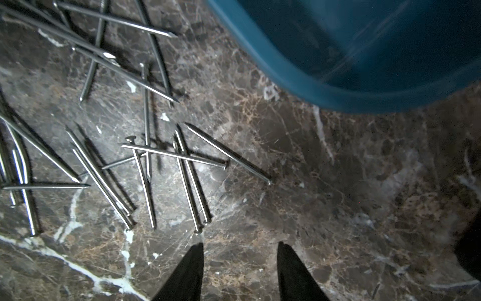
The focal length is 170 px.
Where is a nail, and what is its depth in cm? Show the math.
Position in the image: (246, 164)
Endpoints: (185, 123), (272, 182)
Apparent span = sqrt((272 - 185)^2 + (182 - 123)^2) = 105 px
Physical span ≈ 7.4 cm
Depth = focal length * physical span / apparent span = 170 * 7.4 / 105 = 12.0 cm
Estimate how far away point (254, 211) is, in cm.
13.4
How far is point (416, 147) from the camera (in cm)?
11.8
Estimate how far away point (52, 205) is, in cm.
14.0
